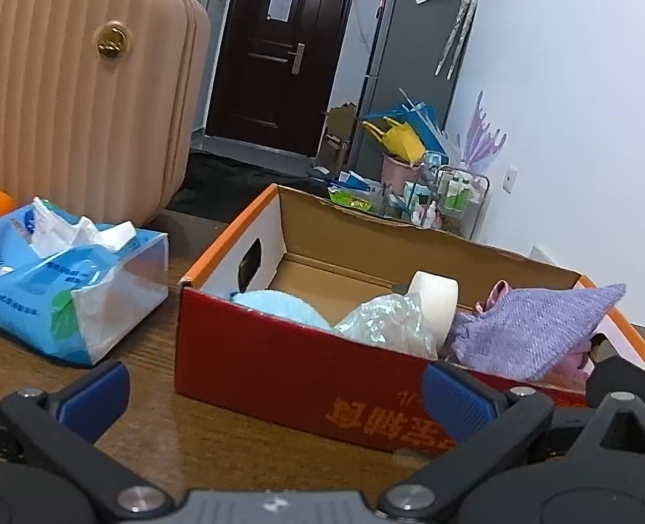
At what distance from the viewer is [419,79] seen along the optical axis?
2714 millimetres

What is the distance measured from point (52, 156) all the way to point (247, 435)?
276mm

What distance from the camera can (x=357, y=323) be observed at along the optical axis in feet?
0.932

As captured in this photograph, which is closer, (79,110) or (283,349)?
(283,349)

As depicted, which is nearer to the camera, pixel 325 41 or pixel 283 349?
pixel 283 349

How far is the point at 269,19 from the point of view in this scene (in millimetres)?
4092

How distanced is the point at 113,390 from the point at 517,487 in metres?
0.106

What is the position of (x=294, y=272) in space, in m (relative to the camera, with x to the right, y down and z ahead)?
(-0.026, 0.009, 0.427)

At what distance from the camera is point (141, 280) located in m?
0.286

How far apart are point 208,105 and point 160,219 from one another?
4.382 m

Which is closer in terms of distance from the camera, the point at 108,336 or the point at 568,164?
the point at 108,336

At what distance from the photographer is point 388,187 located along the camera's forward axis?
269.5 cm

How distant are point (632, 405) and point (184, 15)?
1.256 ft

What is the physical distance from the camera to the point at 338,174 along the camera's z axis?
10.294ft

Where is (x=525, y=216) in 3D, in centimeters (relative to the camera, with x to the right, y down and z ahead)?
(72.6, -15.7, 153.2)

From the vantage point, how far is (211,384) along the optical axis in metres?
0.239

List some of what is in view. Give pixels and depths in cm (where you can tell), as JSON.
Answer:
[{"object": "white tape roll", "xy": [435, 299], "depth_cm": 31.9}, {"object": "red cardboard box", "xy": [280, 364], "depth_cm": 22.6}, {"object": "crumpled clear plastic bag", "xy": [385, 318]}, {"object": "lavender knitted cloth", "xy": [536, 327], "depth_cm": 24.0}]

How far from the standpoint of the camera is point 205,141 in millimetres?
4401
